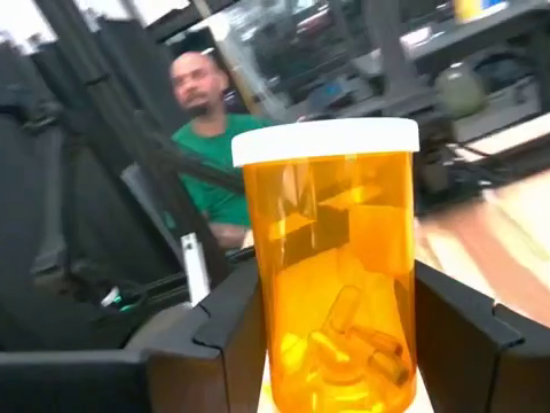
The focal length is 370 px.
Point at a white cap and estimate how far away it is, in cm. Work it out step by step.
Position in the image: (366, 135)
Edge pixels: (231, 147), (419, 132)
Size in pixels = √((419 - 231)² + (147 - 132)²) = 189 px
Real size ≈ 4.1 cm
Depth = focal length × real size / size in pixels = 370 × 4.1 / 189 = 8.0 cm
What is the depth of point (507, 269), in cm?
38.4
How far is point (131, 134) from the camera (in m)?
0.486
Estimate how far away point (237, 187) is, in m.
0.536
